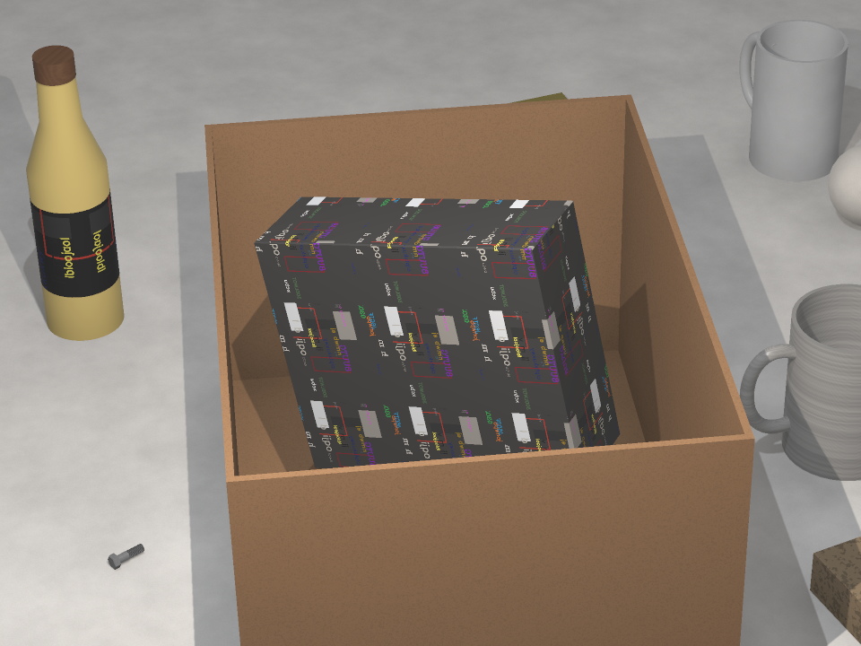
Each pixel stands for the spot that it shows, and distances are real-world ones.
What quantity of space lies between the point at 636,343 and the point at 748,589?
21.9 cm

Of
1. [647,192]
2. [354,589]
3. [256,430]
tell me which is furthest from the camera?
[256,430]

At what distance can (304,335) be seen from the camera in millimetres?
1484

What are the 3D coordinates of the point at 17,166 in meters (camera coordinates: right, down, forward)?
(-0.353, -0.134, 2.057)

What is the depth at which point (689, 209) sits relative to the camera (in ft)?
6.493

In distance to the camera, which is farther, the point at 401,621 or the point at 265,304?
the point at 265,304

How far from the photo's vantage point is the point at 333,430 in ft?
4.967

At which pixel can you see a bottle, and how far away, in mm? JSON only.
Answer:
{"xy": [72, 208], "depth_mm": 1775}

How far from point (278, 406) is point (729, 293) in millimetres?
373

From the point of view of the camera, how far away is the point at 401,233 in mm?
1430

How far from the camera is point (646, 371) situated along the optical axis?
1.693 metres

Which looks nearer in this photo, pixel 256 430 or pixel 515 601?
pixel 515 601

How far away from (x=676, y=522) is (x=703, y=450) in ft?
0.174

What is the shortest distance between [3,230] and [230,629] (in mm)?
537

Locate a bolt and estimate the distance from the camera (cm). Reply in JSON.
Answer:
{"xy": [124, 556], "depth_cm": 162.2}

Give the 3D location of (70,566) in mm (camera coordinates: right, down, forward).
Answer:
(-243, 164, 1624)

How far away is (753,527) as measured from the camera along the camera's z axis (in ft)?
5.394

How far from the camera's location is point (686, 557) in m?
1.411

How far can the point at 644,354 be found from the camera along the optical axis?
5.561 feet
